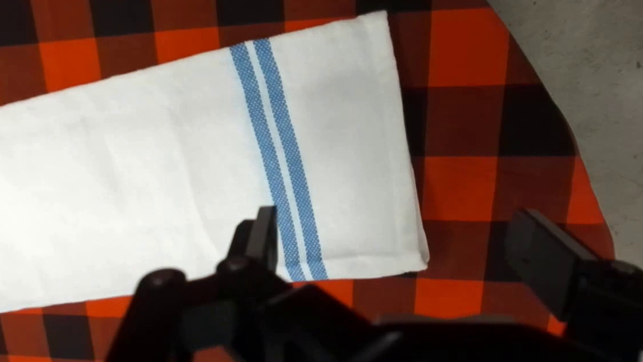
(1) What's the range from the camera to the point at <517, 141>?
Solution: 9.5 in.
(2) Depth difference? the point at <8, 220> vs. the point at <74, 48>.
Solution: 1.7 in.
(3) Given the point at <45, 10> and the point at <518, 231>, return the one farther from the camera.
Solution: The point at <45, 10>.
(4) What depth does the camera see the point at <622, 61> at?
Solution: 32.5 in.
(5) How far is the point at <74, 48> away from the point at <518, 231>?
Solution: 10.7 in.
(6) How far is the point at <596, 104> from where the picture was taken?
Solution: 33.7 in.
(7) Calculate the distance from the point at <517, 141> to the point at <8, 220>.
Solution: 13.8 in.
(8) From the point at <622, 61>, how far is the point at <596, 104>?
Solution: 3.5 in.
